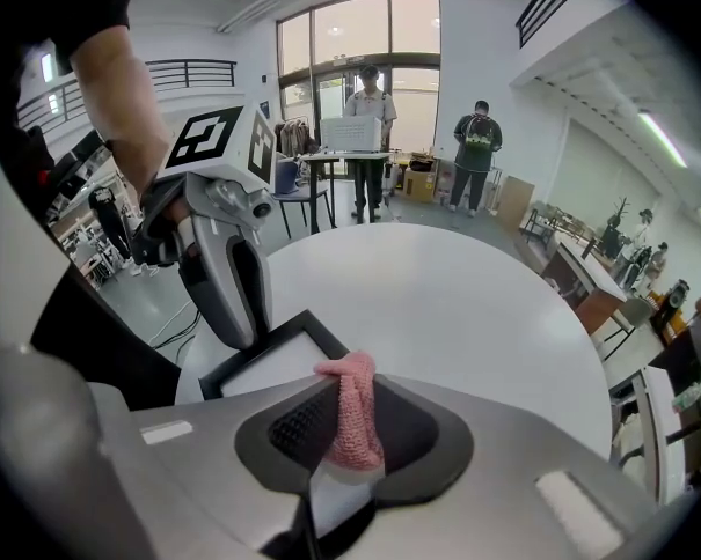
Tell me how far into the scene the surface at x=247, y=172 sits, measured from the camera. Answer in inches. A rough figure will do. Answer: About 4 in.
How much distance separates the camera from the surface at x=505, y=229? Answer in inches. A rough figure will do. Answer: Looks like 85 in.
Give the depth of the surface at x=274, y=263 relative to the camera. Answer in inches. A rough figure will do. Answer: Looks like 10 in.
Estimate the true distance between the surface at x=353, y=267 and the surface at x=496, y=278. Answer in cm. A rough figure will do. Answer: They're about 21 cm apart.
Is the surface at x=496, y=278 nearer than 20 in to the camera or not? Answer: Yep
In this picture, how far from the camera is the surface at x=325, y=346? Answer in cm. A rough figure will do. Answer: 13 cm.
